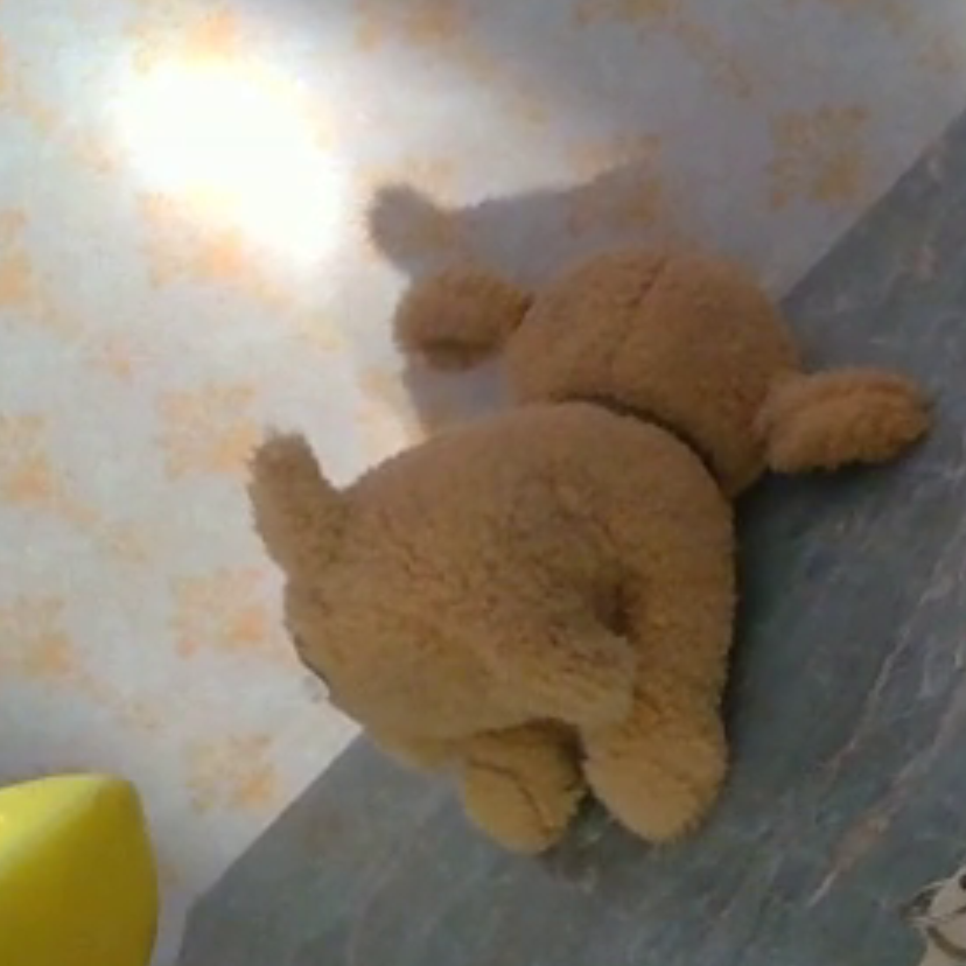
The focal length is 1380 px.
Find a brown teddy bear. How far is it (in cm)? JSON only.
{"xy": [516, 596], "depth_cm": 41.3}
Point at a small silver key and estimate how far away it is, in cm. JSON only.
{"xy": [957, 911], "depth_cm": 33.8}
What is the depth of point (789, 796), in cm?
41.7
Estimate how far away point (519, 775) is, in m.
0.487
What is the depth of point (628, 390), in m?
0.511
